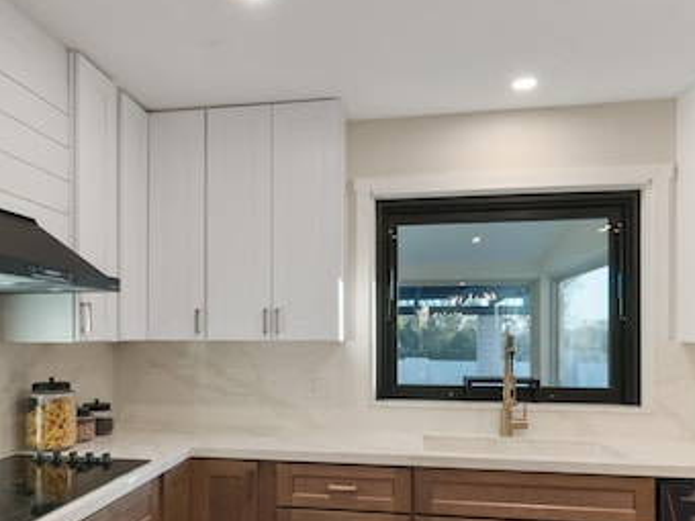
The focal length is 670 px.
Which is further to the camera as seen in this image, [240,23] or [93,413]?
[93,413]

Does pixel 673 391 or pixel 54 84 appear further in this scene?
pixel 673 391

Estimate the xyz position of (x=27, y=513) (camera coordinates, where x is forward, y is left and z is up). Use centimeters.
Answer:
(158, 81, -64)

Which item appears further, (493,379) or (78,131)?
(493,379)

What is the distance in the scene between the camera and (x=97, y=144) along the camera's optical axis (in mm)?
2577

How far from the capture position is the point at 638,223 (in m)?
3.27

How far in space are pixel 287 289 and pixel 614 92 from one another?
1.60m

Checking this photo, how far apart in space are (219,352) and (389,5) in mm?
1789

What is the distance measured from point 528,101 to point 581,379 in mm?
1280

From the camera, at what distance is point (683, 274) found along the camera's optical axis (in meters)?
3.09

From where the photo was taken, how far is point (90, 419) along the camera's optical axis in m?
2.72

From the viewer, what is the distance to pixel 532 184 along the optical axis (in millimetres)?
3214

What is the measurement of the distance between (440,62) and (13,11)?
1.51m

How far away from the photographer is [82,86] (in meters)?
2.46

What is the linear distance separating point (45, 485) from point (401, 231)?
81.7 inches

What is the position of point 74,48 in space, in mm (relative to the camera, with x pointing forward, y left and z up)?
(2420, 993, 767)

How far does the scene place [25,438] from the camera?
7.93 ft

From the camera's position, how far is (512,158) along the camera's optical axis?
128 inches

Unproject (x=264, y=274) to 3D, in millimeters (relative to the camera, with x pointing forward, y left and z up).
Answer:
(3006, 378, -67)

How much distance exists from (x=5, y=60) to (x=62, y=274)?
689 millimetres

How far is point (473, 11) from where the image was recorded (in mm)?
2290
